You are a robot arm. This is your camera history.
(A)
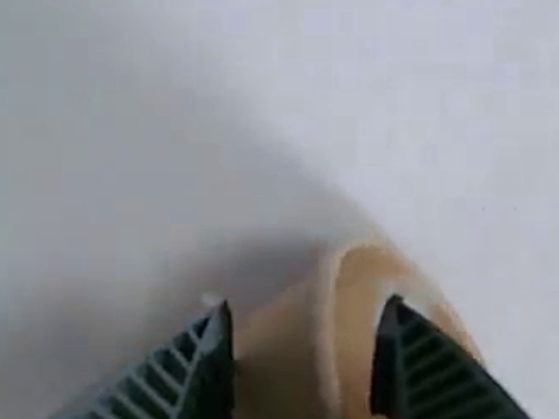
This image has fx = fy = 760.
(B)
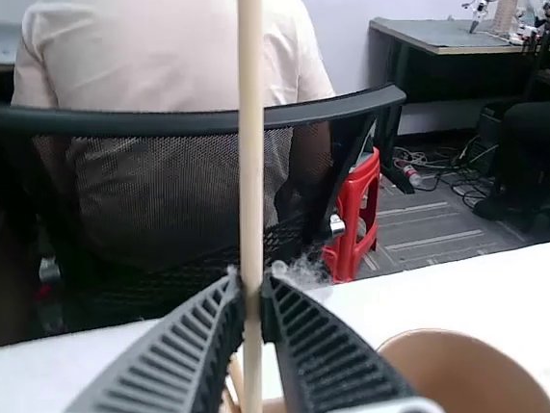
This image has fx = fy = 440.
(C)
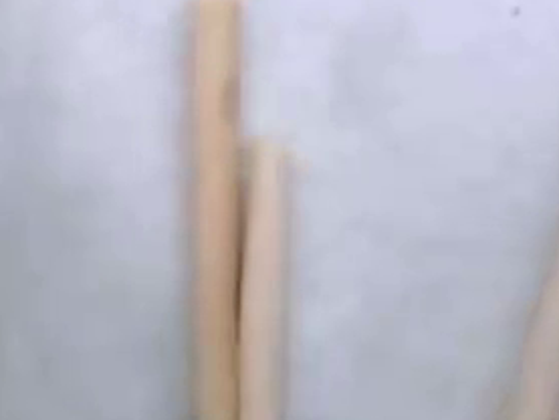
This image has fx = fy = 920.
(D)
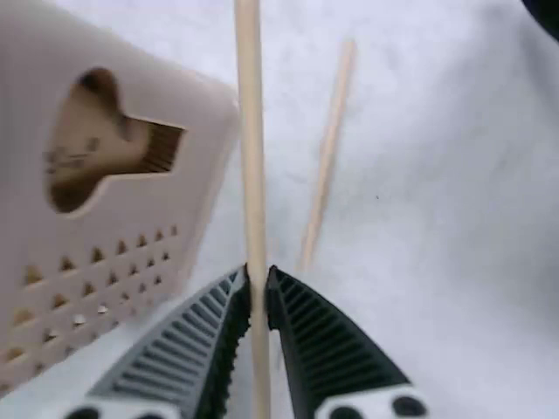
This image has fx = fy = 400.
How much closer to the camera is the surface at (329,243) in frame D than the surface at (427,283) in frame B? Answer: 27.2cm.
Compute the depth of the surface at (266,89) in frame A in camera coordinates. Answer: 14.2cm.
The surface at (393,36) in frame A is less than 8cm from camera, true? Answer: No.
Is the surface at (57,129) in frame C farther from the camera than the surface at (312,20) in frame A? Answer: No.
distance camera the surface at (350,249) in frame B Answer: 122.7cm.
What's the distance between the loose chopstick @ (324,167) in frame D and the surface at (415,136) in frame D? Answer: 4.8cm.
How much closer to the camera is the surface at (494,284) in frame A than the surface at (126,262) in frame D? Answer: 2.6cm.
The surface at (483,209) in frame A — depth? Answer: 15.0cm.
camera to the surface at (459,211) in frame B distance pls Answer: 165.9cm.
